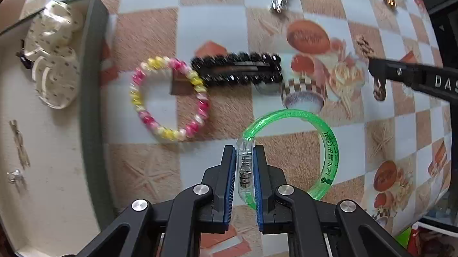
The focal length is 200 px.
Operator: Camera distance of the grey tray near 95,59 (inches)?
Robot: approximately 5.4 inches
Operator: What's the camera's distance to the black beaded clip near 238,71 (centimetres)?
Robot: approximately 17.1 centimetres
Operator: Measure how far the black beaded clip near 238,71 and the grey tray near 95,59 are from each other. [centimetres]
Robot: approximately 13.1 centimetres
